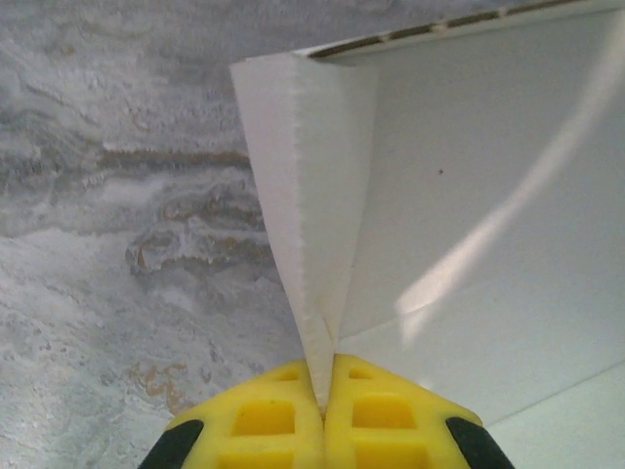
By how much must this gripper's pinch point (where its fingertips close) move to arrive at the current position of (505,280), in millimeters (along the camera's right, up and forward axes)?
(68, 18, 47)

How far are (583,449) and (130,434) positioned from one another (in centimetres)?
18.3

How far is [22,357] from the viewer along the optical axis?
185mm

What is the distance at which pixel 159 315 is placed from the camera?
0.606 ft

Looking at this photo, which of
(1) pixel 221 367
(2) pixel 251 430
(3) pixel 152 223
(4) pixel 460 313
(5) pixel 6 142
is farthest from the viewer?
(5) pixel 6 142

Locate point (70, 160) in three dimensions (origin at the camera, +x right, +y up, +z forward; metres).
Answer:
(-0.137, 0.041, 0.211)

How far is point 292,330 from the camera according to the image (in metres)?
0.178

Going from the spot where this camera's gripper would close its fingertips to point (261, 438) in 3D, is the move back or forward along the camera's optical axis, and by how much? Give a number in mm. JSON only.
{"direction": "back", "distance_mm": 34}

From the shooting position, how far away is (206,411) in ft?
0.217

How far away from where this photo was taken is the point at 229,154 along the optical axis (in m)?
0.204

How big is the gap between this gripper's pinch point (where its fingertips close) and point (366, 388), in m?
0.022

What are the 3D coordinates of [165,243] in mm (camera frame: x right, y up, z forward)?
(-77, -4, 194)

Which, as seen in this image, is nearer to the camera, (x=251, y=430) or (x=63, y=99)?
(x=251, y=430)

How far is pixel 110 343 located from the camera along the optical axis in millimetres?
183

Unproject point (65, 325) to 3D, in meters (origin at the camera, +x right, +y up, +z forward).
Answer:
(-0.124, -0.045, 0.187)

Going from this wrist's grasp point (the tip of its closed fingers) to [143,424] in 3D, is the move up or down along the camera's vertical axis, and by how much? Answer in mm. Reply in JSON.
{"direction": "down", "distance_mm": 51}

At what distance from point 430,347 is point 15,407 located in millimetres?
192

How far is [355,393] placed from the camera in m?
0.071

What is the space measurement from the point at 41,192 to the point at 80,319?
2.98 inches

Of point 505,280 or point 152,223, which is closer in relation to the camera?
point 505,280

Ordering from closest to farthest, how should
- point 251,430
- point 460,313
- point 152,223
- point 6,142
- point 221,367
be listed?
point 251,430 < point 460,313 < point 221,367 < point 152,223 < point 6,142

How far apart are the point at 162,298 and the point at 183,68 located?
0.132 metres

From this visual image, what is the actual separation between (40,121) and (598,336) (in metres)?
0.297

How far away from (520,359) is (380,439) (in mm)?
106

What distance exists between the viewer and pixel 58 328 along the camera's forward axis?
7.38 inches

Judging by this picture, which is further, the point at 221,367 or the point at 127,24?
the point at 127,24

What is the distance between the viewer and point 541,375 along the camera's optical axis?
139 mm
